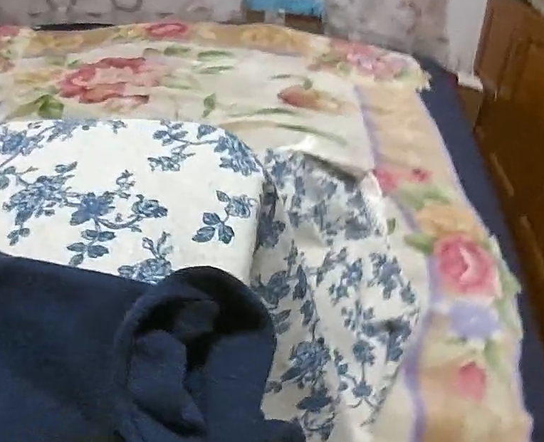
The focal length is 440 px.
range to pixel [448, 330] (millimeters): 495
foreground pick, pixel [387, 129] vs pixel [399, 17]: pixel [387, 129]
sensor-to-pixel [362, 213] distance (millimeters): 585
